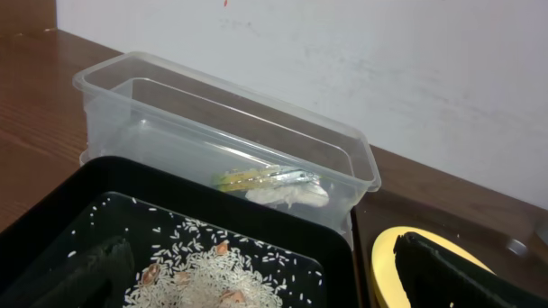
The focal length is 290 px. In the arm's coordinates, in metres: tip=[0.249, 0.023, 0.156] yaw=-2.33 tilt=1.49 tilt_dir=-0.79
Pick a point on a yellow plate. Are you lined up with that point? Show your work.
Yellow plate: pixel (390, 294)
Spot straight below the gripper: below the picture
Error right in the picture ≈ 0.193 m
Error up in the picture ≈ 0.113 m
Picture right, in the arm's axes = (cos(yaw), sin(yaw)) = (cos(-2.33), sin(-2.33)) = (-0.688, -0.725)
Picture up, in the arm's axes = (-sin(yaw), cos(yaw)) = (0.725, -0.688)
Move = error right × picture right + error up × picture up = 0.193 × (-0.688, -0.725) + 0.113 × (0.725, -0.688) = (-0.051, -0.218) m
New position = tip + move = (0.249, 0.023) + (-0.051, -0.218) = (0.198, -0.195) m
Distance to move = √((-0.051)² + (-0.218)²) = 0.224 m
Lined up (within 0.02 m)? 0.224 ≥ 0.02, so no
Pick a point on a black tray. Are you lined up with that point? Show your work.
Black tray: pixel (112, 176)
Spot straight below the gripper: below the picture
Error right in the picture ≈ -0.109 m
Error up in the picture ≈ 0.168 m
Picture right, in the arm's axes = (cos(yaw), sin(yaw)) = (cos(-2.33), sin(-2.33)) = (-0.688, -0.725)
Picture up, in the arm's axes = (-sin(yaw), cos(yaw)) = (0.725, -0.688)
Move = error right × picture right + error up × picture up = -0.109 × (-0.688, -0.725) + 0.168 × (0.725, -0.688) = (0.197, -0.037) m
New position = tip + move = (0.249, 0.023) + (0.197, -0.037) = (0.446, -0.014) m
Distance to move = √(0.197² + (-0.037)²) = 0.200 m
Lined up (within 0.02 m)? 0.200 ≥ 0.02, so no
